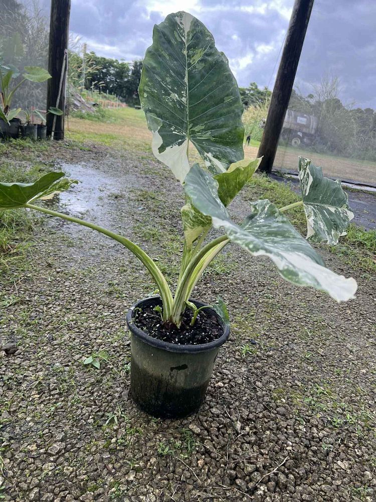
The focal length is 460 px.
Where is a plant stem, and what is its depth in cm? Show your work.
Pixel: (131, 248)
Opposite edges: (25, 204), (171, 294)
Size in pixels = sqrt((171 - 25)^2 + (294 - 204)^2) = 172 px
Real size ≈ 45.0 cm
Depth = focal length * real size / size in pixels = 460 * 45.0 / 172 = 120.3 cm
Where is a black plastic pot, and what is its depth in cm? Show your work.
Pixel: (170, 369)
Opposite edges: (158, 296), (175, 417)
Size in pixels = sqrt((175 - 158)^2 + (417 - 296)^2) = 122 px
Real size ≈ 31.7 cm
Depth = focal length * real size / size in pixels = 460 * 31.7 / 122 = 119.5 cm
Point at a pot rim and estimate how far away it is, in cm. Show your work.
Pixel: (175, 345)
Opposite edges: (127, 323), (226, 339)
Size in pixels = sqrt((226 - 127)^2 + (339 - 323)^2) = 100 px
Real size ≈ 24.8 cm
Depth = focal length * real size / size in pixels = 460 * 24.8 / 100 = 114.1 cm
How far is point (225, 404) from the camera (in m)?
1.321
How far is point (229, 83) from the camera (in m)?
1.231
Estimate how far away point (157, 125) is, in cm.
117.0
